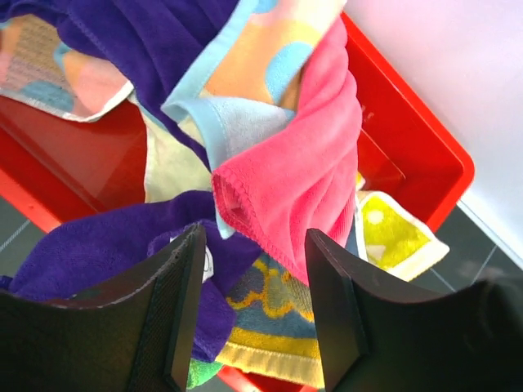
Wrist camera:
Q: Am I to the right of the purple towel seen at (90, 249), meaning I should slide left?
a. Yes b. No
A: a. Yes
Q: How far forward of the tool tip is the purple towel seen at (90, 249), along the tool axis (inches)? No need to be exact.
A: 1 inch.
